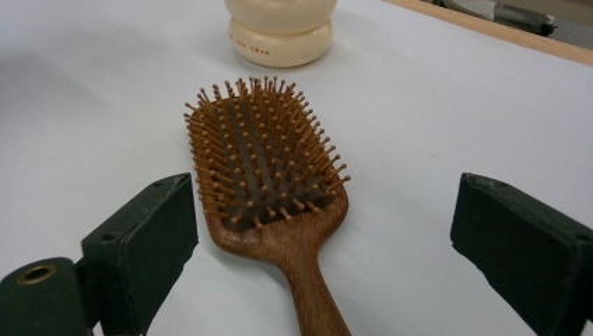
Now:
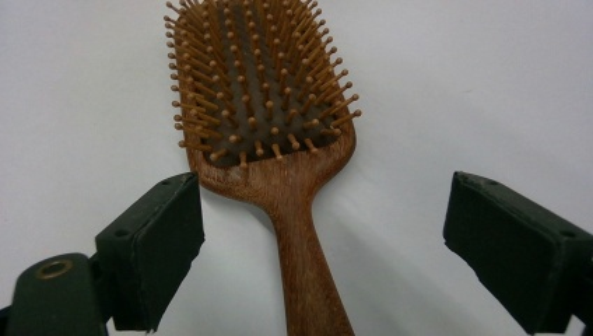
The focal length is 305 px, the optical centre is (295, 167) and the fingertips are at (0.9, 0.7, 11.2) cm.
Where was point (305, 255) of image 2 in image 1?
[318, 300]
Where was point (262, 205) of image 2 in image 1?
[275, 260]
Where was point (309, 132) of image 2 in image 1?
[310, 196]
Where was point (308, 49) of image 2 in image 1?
[302, 132]
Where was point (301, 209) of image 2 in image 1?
[309, 261]
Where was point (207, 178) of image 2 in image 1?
[227, 241]
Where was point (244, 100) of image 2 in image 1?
[257, 173]
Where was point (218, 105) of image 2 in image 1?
[233, 179]
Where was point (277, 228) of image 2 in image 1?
[290, 280]
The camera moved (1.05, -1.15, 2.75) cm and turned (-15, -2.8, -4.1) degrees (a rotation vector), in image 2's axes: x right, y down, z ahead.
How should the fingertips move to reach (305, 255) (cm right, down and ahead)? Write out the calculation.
Match in image 1: (318, 300)
Lens distortion: small
Without the rotation = (318, 300) rotated by (15, 2.8, 4.1) degrees = (325, 215)
Parallax in y = 215 - 255 = -40 px
Pixels from centre = 215 - 167 = 48 px
Depth = (focal length × move down - pixels from centre × move ahead) / parallax = (305 × (-1.15) - 48 × 2.75) / (-40) = (-350.75 - 132) / (-40) = -482.75 / (-40) = 12.1 cm
Right of the camera = (x - centre x) × depth / focal length = (305 - 295) × 12.1 / 305 = 0.4 cm
Down from the camera = (y - centre y) × depth / focal length = (255 - 167) × 12.1 / 305 = 3.5 cm
From the fingertips = (right, down, depth) - fingertips = (0.4, 3.5, 12.1) - (0.9, 0.7, 11.2) = (-0.5, 2.8, 0.9) cm
Would closing now pinch that exact spot? no
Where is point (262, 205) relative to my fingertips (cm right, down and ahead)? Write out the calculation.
Match in image 1: (275, 260)
Lens distortion: small
Without the rotation = (275, 260) rotated by (15, 2.8, 4.1) degrees = (287, 176)
Parallax in y = 176 - 205 = -29 px
Pixels from centre = 176 - 167 = 9 px
Depth = (focal length × move down - pixels from centre × move ahead) / parallax = (305 × (-1.15) - 9 × 2.75) / (-29) = (-350.75 - 24.75) / (-29) = -375.5 / (-29) = 12.9 cm
Right of the camera = (x - centre x) × depth / focal length = (262 - 295) × 12.9 / 305 = -1.4 cm
Down from the camera = (y - centre y) × depth / focal length = (205 - 167) × 12.9 / 305 = 1.6 cm
From the fingertips = (right, down, depth) - fingertips = (-1.4, 1.6, 12.9) - (0.9, 0.7, 11.2) = (-2.3, 0.9, 1.7) cm
Would closing now pinch that exact spot? maybe
